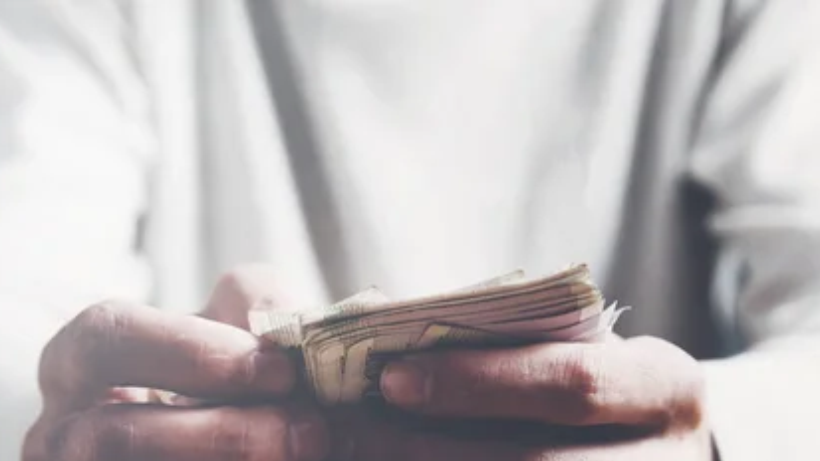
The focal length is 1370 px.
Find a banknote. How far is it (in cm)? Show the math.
Pixel: (435, 324)
Edge pixels: (253, 332), (622, 308)
Size in the image = sqrt((622 - 253)**2 + (332 - 308)**2) = 370 px
Real size ~ 9.8 cm
Depth = focal length * real size / size in the image = 1370 * 9.8 / 370 = 36.3 cm
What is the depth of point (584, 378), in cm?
37.8
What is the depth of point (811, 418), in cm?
50.1
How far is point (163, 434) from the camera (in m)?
0.386
